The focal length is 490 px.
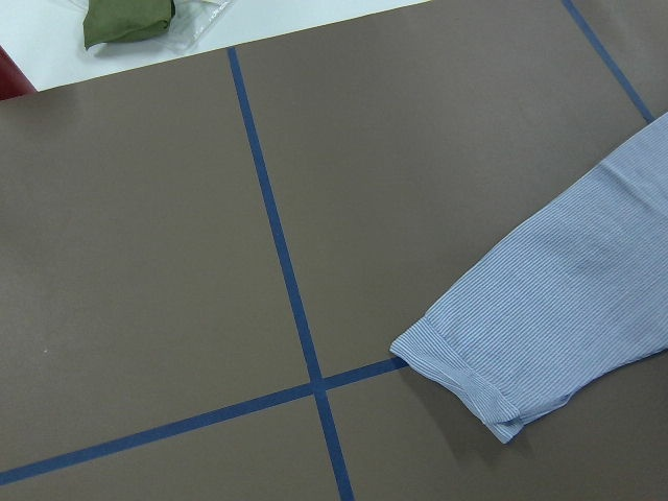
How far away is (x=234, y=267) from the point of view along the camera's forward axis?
44.9 centimetres

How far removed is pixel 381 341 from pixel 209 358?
14.8 cm

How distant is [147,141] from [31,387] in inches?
10.25

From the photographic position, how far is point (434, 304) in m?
0.426

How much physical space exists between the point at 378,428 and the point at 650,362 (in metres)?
0.234

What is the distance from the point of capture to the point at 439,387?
0.399 m

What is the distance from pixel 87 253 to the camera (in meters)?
0.460

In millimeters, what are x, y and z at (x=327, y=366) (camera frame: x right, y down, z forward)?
(-6, 96, 409)

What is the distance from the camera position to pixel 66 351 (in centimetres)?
42.2

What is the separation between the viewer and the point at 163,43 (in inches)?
24.82

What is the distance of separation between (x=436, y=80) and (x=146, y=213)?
33.7cm

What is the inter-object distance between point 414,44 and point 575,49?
180 millimetres

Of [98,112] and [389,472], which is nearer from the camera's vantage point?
[389,472]

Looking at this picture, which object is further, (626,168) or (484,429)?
(626,168)

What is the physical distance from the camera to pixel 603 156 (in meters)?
0.487

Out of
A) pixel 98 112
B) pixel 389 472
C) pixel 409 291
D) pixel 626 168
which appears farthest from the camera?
pixel 98 112

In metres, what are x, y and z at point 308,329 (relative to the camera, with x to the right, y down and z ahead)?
(-0.023, 0.066, 0.423)

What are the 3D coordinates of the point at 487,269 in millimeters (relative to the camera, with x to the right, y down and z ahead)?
(139, 15, 439)

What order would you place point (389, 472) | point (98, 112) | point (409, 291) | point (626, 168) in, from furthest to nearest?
point (98, 112), point (626, 168), point (409, 291), point (389, 472)

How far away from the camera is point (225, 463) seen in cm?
38.1

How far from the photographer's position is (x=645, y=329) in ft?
1.350

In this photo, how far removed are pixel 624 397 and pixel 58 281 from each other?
50.2 centimetres

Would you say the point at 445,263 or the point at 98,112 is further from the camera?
the point at 98,112
